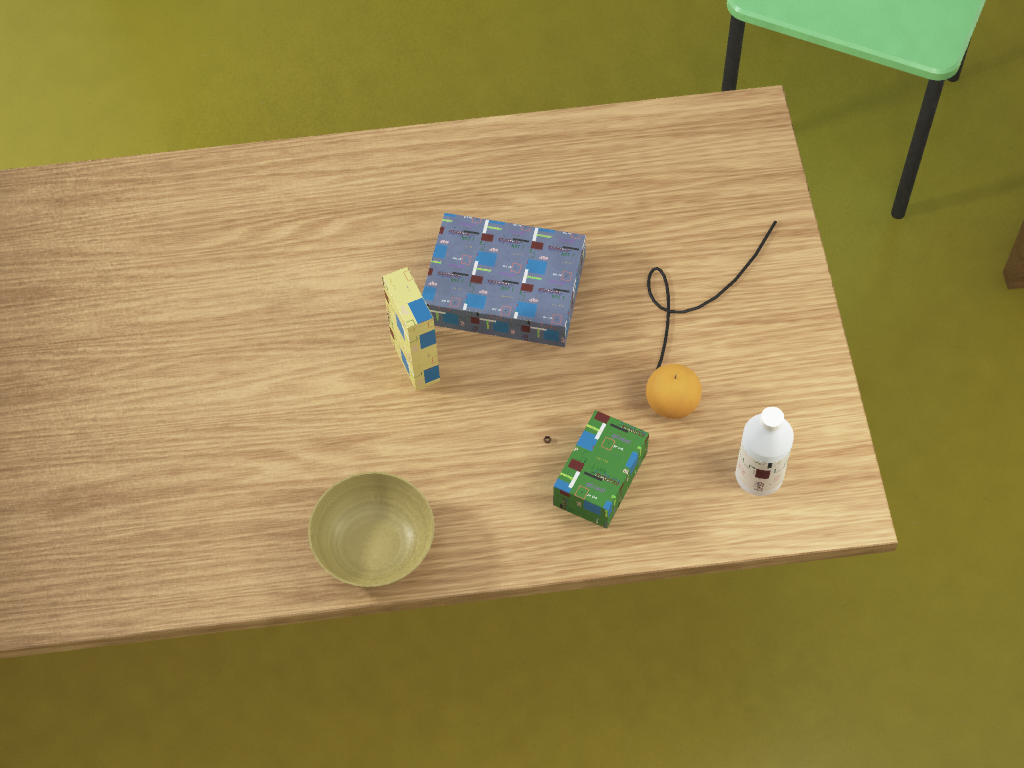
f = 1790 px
Query: How far is the bottle at (764, 452) from me, looking through this camera?
1) 0.9 m 2) 4.0 m 3) 1.4 m 4) 2.4 m
Result: 4
Query: How far is the box at (411, 328) from me, looking through this camera?
1) 2.5 m 2) 1.5 m
Result: 1
Query: How far is the spot at (555, 259) from me, looking through this camera?
1) 2.6 m 2) 5.5 m
Result: 1
Query: How far is the spot at (375, 503) from me, looking through this camera?
1) 5.5 m 2) 2.5 m
Result: 2
Query: How far is the spot at (799, 373) from me, looking through this camera?
1) 5.5 m 2) 2.6 m
Result: 2
Query: How far is the spot at (313, 594) from me, looking through this camera?
1) 2.4 m 2) 4.9 m
Result: 1
Query: Straight-line distance, the bottle at (764, 452) to the box at (411, 328)?
1) 0.1 m 2) 0.5 m 3) 0.2 m 4) 0.3 m
Result: 2
Query: Depth of the spot at (942, 437) from the viewer?
1) 3.3 m 2) 5.4 m
Result: 1
